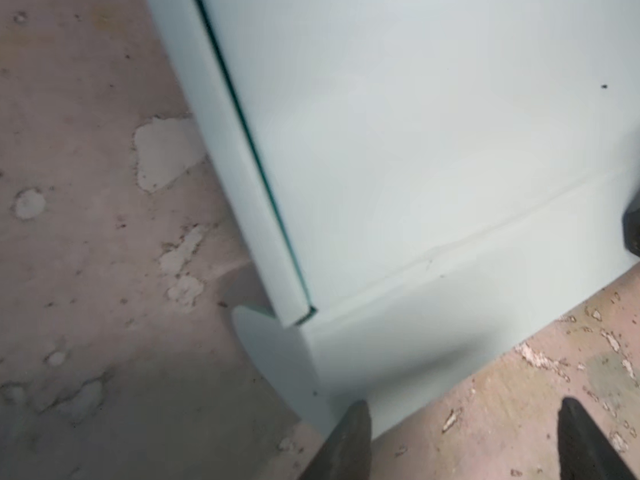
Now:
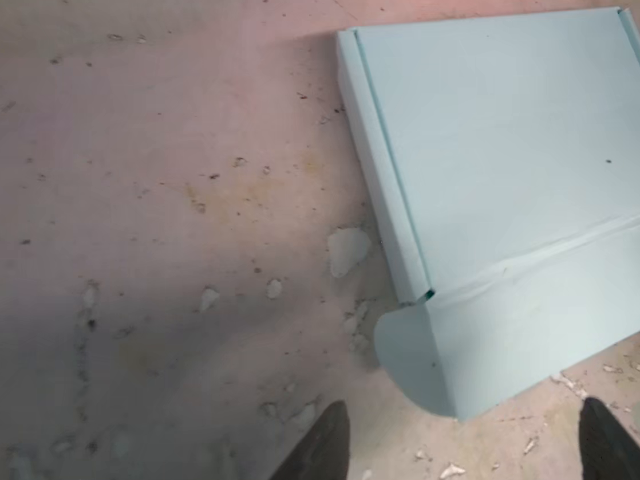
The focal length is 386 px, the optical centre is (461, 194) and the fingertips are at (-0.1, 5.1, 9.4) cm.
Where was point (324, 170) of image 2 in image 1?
[131, 29]
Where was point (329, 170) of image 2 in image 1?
[140, 30]
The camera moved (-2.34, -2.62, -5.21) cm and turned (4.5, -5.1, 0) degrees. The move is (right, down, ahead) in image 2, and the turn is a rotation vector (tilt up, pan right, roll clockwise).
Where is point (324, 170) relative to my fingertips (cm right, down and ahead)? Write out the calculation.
Match in image 1: (131, 29)
Lens distortion: small
Without the rotation = (131, 29) rotated by (-4.5, 5.1, 0) degrees = (194, 73)
Parallax in x = 194 - 324 = -130 px
Pixels from centre = 194 - 461 = -267 px
Depth = (focal length * move right - pixels from centre * move ahead) / parallax = (386 * (-2.34) - (-267) * (-5.21)) / (-130) = (-903.24 - 1391.07) / (-130) = -2294.31 / (-130) = 17.6 cm
Right of the camera = (x - centre x) * depth / focal length = (324 - 461) * 17.6 / 386 = -6.2 cm
Down from the camera = (y - centre y) * depth / focal length = (170 - 194) * 17.6 / 386 = -1.1 cm
Offset = (right, down, depth) - fingertips = (-6.2, -1.1, 17.6) - (-0.1, 5.1, 9.4) = (-6.1, -6.2, 8.2) cm
Between the fingers? no
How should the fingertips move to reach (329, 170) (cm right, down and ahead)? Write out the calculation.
Match in image 1: (140, 30)
Lens distortion: small
Without the rotation = (140, 30) rotated by (-4.5, 5.1, 0) degrees = (202, 74)
Parallax in x = 202 - 329 = -127 px
Pixels from centre = 202 - 461 = -259 px
Depth = (focal length * move right - pixels from centre * move ahead) / parallax = (386 * (-2.34) - (-259) * (-5.21)) / (-127) = (-903.24 - 1349.39) / (-127) = -2252.63 / (-127) = 17.7 cm
Right of the camera = (x - centre x) * depth / focal length = (329 - 461) * 17.7 / 386 = -6.1 cm
Down from the camera = (y - centre y) * depth / focal length = (170 - 194) * 17.7 / 386 = -1.1 cm
Offset = (right, down, depth) - fingertips = (-6.1, -1.1, 17.7) - (-0.1, 5.1, 9.4) = (-6.0, -6.2, 8.3) cm
Between the fingers? no
